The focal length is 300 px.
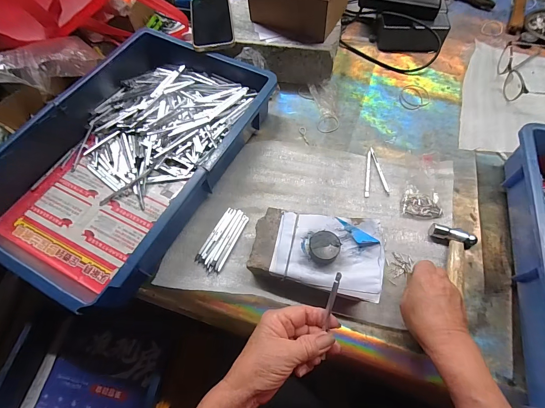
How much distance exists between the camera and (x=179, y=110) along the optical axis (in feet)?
1.672

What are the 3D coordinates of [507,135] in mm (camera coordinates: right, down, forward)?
(391, -114, 480)

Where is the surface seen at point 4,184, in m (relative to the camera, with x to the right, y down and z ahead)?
(-0.386, -0.029, 0.446)

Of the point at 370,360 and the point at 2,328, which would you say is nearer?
the point at 370,360

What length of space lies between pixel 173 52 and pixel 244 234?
358 mm

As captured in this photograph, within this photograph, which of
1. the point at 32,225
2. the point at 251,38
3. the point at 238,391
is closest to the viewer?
the point at 238,391

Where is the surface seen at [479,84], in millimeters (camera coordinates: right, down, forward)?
(388, -223, 542)

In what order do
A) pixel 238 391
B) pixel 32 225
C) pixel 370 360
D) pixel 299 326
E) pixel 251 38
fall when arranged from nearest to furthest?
pixel 238 391 → pixel 299 326 → pixel 370 360 → pixel 32 225 → pixel 251 38

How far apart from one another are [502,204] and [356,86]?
12.64 inches

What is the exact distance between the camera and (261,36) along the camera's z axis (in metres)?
0.519

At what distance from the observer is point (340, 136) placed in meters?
0.516

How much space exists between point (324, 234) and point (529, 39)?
61.1cm

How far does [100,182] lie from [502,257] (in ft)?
1.999

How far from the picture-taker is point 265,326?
29.7 centimetres

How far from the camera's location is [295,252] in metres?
0.383

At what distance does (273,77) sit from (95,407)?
691 mm

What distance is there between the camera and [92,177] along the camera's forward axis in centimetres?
48.5

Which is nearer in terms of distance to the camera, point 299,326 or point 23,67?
point 299,326

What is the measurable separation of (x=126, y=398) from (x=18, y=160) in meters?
0.469

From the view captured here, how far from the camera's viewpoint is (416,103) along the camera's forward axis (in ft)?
1.759

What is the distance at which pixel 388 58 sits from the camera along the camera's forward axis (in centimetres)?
58.8

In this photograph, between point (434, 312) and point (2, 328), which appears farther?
point (2, 328)

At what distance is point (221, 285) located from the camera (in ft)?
1.327
